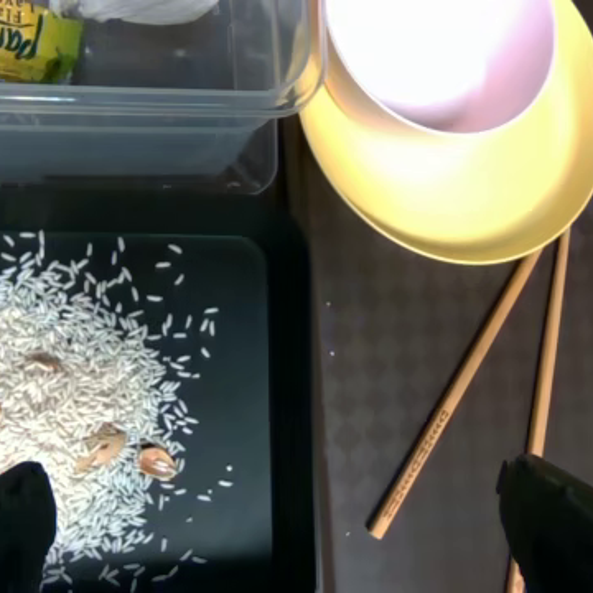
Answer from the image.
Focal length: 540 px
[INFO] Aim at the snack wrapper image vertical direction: up
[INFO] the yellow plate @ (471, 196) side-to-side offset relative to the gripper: right: 109 mm
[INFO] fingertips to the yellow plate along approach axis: 216 mm
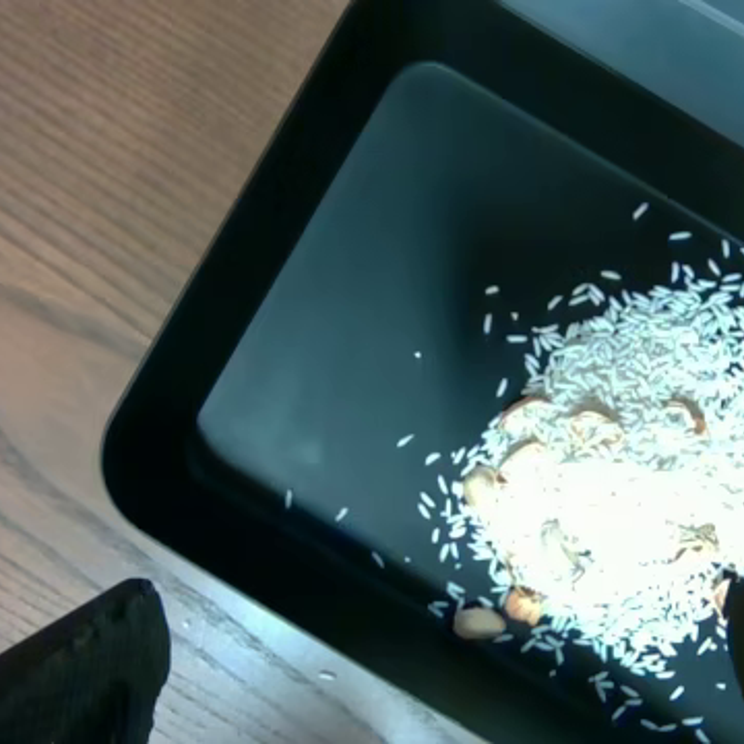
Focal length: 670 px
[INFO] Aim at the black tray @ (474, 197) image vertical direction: up
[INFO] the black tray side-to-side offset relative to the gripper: right: 12 mm
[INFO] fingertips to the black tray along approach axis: 163 mm
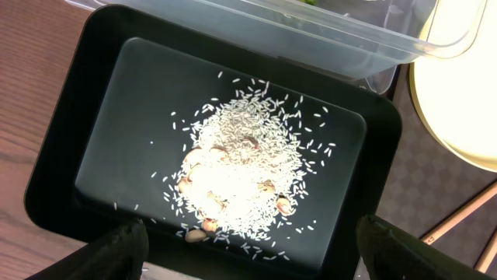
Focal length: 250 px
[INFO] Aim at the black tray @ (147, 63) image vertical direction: up
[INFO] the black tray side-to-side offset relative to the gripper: left: 96 mm
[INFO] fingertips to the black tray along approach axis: 173 mm
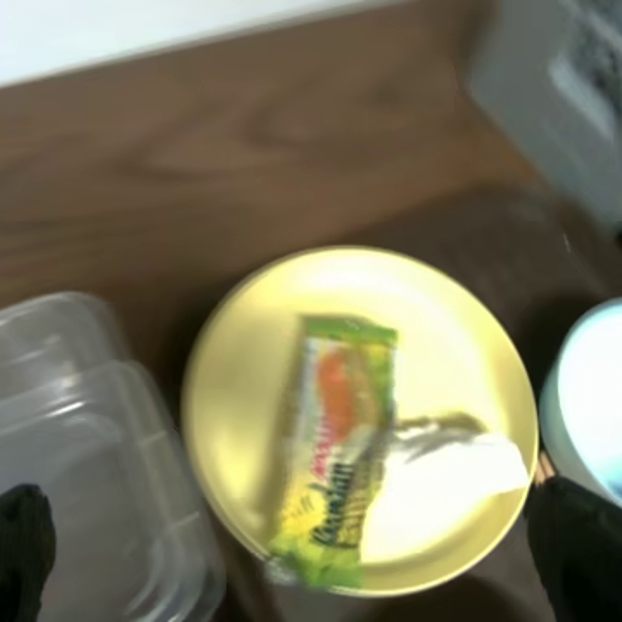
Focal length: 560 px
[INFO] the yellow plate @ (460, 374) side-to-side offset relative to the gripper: right: 100 mm
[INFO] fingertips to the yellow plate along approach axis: 203 mm
